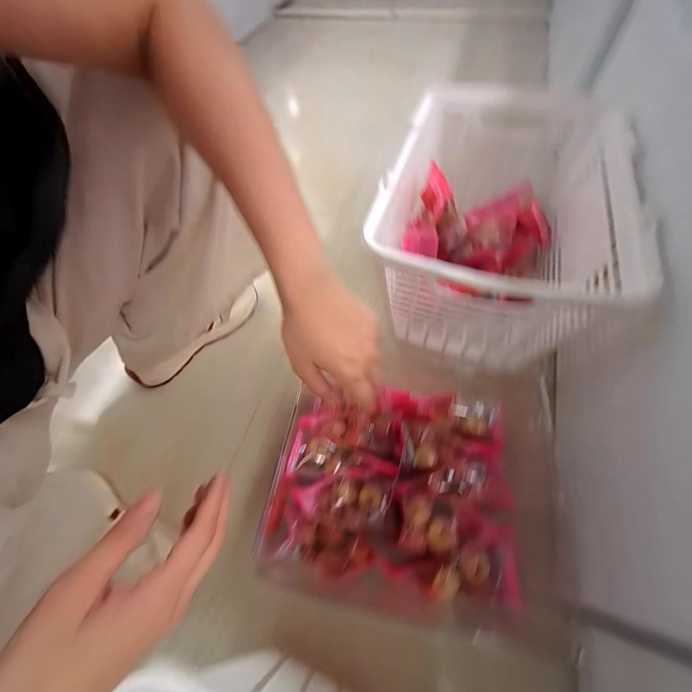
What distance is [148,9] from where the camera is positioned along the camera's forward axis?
0.172 meters

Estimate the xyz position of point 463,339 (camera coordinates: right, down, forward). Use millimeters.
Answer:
(198, -11, 527)

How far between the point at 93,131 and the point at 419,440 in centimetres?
44.7

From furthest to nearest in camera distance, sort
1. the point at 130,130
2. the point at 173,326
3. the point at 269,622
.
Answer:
the point at 173,326 > the point at 269,622 > the point at 130,130

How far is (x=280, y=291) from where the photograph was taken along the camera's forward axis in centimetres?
24.8

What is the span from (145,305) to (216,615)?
0.395 meters

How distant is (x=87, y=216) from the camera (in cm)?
30.7

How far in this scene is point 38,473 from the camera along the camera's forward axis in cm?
31.6

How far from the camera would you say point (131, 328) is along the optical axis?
1.486 ft

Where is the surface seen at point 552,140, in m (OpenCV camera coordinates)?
(0.357, -0.356, 0.540)

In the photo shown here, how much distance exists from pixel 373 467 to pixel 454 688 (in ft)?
0.711

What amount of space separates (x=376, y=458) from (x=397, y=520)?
0.233 feet

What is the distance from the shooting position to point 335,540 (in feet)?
1.163

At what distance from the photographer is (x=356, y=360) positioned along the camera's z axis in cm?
26.4

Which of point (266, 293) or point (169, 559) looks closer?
point (169, 559)

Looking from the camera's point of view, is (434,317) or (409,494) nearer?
(409,494)

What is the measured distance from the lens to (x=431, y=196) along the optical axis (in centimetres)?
54.9

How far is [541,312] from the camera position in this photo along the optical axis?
0.436m

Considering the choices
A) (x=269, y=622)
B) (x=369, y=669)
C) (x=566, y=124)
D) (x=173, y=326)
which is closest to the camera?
(x=369, y=669)

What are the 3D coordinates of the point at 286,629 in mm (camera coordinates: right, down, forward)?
(-66, 316, 347)

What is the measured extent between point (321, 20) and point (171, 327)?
1.803m

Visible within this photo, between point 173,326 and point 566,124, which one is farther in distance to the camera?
point 566,124

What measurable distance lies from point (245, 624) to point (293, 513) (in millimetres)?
130
